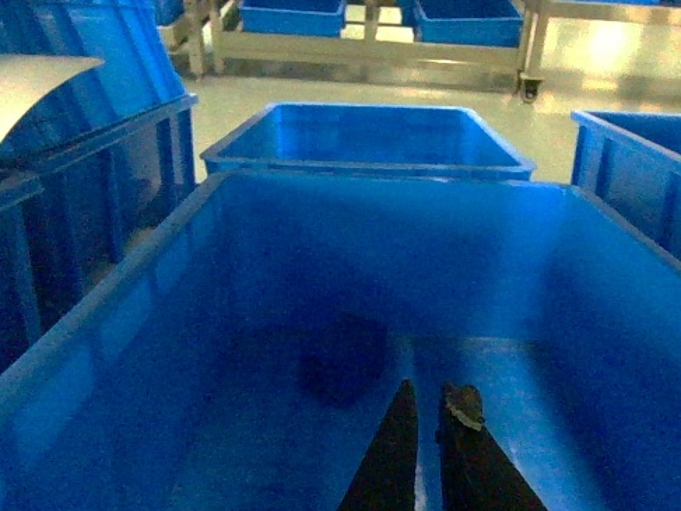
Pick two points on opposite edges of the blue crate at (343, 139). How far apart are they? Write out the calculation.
True span ≈ 31.5 cm
Endpoints: (226, 137), (508, 143)
Apparent span = √((508 - 226)² + (143 - 137)²) = 282 px
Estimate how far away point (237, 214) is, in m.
0.482
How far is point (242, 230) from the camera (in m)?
0.490
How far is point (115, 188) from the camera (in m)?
0.619
